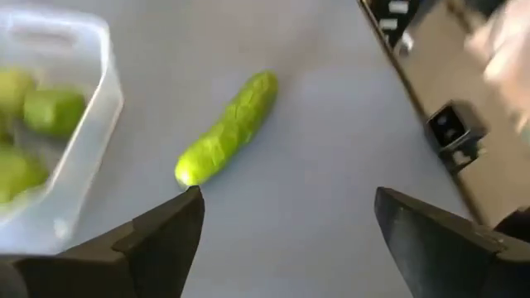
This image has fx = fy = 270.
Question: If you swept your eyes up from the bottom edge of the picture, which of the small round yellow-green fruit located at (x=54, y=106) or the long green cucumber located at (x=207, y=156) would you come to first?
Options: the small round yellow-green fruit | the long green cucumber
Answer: the long green cucumber

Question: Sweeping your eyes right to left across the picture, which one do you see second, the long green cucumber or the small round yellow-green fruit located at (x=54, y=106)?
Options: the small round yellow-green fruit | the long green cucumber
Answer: the small round yellow-green fruit

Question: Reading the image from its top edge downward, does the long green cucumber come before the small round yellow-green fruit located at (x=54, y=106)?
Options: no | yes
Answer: no

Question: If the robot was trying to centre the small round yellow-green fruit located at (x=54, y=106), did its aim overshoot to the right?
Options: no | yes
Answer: yes

